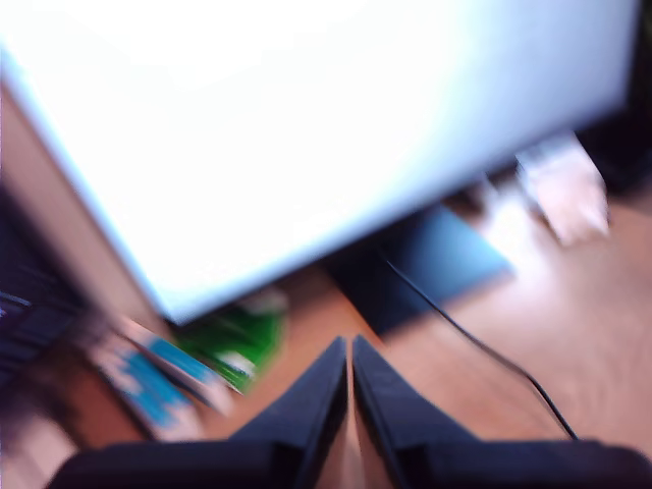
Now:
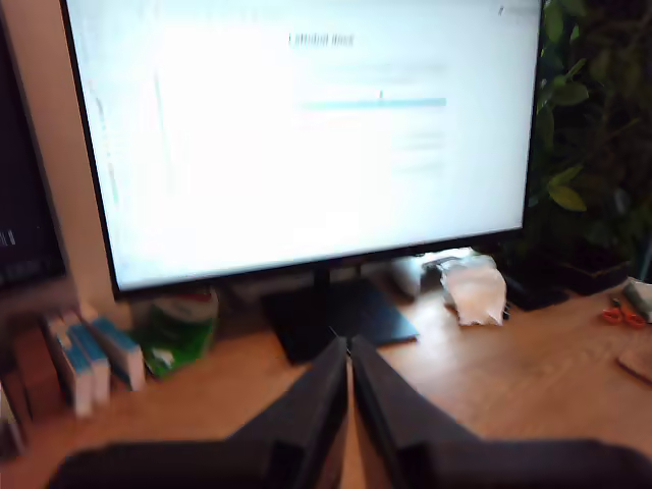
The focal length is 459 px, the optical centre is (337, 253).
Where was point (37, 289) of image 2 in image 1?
[75, 327]
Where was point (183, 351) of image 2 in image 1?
[260, 351]
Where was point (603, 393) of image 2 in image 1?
out of view
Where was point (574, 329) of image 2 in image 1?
out of view
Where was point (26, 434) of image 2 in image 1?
out of view
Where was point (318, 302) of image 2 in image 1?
[383, 246]
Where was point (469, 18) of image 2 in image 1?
out of view
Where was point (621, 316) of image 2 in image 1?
out of view
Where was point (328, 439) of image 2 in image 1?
on the gripper
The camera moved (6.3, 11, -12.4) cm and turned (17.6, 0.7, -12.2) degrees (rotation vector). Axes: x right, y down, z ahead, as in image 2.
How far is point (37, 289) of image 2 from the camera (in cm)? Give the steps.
Match in image 1: (75, 327)
Lens distortion: small
With the camera's turn undone = (75, 327) rotated by (-17.6, -0.7, 12.2) degrees = (19, 418)
Parallax in y = 418 - 289 = 129 px
Pixels from centre = 418 - 253 = 165 px
Depth = (focal length * move down - pixels from centre * move ahead) / parallax = (459 * 11 - 165 * (-12.4)) / 129 = (5049 - (-2046)) / 129 = 7095 / 129 = 55.0 cm
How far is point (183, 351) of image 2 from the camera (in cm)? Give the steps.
Match in image 1: (260, 351)
Lens distortion: small
With the camera's turn undone = (260, 351) rotated by (-17.6, -0.7, 12.2) degrees = (207, 491)
Parallax in y = 491 - 351 = 140 px
Pixels from centre = 491 - 253 = 238 px
Depth = (focal length * move down - pixels from centre * move ahead) / parallax = (459 * 11 - 238 * (-12.4)) / 140 = (5049 - (-2951.2)) / 140 = 8000.2 / 140 = 57.1 cm
